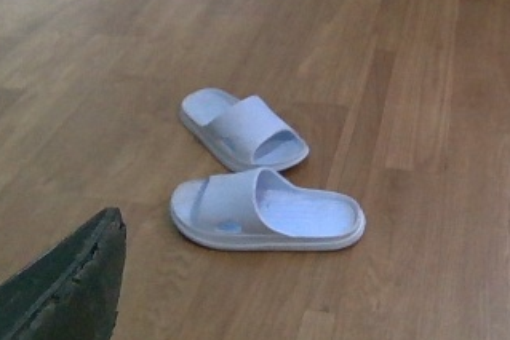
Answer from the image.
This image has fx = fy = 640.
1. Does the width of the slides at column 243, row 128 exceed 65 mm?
yes
